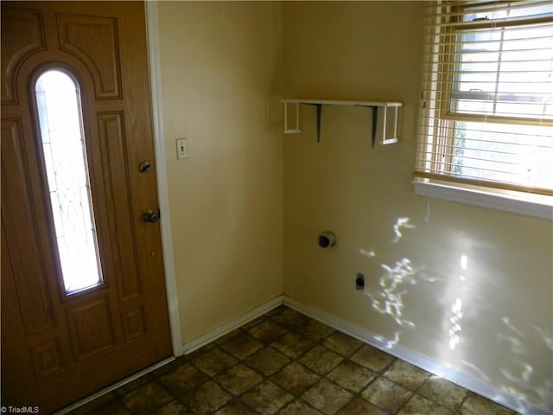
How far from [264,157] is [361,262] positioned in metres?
0.90

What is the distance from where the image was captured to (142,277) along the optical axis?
7.70 feet

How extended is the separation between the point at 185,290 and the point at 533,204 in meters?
1.86

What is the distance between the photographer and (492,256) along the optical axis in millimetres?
2082

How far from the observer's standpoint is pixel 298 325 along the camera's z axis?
9.61 feet

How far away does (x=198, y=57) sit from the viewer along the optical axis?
2.34 metres

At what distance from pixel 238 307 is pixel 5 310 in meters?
1.40

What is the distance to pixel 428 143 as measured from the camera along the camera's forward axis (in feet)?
7.13

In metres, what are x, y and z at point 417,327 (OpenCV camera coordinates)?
(0.80, 0.68, 2.47)

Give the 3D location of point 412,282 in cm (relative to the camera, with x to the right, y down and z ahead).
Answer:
(76, 41, 243)

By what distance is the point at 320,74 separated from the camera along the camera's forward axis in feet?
8.44

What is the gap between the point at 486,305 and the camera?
214 cm

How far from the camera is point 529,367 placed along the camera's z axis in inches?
81.3

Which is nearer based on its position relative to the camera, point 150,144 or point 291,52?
point 150,144

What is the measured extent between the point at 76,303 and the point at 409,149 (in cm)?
183

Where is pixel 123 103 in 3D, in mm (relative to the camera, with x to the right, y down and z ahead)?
(-725, -495, 2078)

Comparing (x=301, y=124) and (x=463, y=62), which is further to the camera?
(x=301, y=124)

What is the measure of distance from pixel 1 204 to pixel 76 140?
41 centimetres

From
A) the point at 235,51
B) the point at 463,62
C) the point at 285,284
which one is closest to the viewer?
the point at 463,62

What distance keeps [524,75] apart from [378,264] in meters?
1.23

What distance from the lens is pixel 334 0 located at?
2412 mm

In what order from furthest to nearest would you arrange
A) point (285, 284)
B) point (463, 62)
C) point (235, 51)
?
point (285, 284) > point (235, 51) > point (463, 62)

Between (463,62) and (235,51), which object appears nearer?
(463,62)
